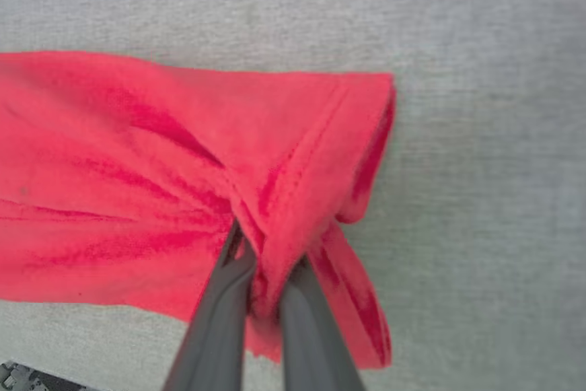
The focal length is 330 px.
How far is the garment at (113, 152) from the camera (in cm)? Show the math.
True span ≈ 13.0 cm
Edge pixels: (102, 304), (120, 57)
Span in pixels = √((120 − 102)² + (304 − 57)²) = 248 px
Depth = focal length × true span / span in pixels = 330 × 13.0 / 248 = 17.3 cm
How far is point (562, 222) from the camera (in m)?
0.111
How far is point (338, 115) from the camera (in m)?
0.119
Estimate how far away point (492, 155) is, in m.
0.116
